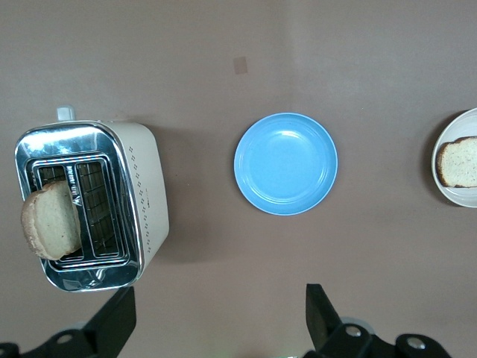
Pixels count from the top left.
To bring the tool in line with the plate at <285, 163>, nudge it right.
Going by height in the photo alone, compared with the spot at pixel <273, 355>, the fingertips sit higher.
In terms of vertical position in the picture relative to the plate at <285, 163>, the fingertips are further down.
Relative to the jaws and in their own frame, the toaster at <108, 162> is 17 centimeters to the left, 7 centimeters up and 23 centimeters forward.
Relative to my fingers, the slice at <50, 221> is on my left.
